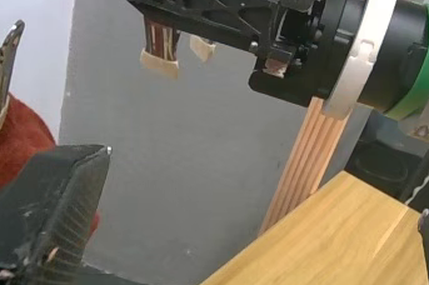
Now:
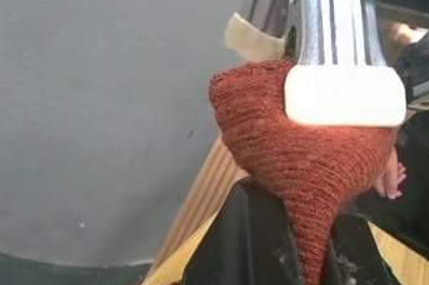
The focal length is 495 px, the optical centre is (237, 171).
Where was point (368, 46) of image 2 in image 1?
moved
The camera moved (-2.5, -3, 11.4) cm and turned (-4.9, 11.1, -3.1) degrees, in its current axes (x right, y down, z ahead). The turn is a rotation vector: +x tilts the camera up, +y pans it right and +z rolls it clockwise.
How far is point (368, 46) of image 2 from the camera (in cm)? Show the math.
In image 1: it moved, so can't triangulate
Depth ≈ 8.7 cm
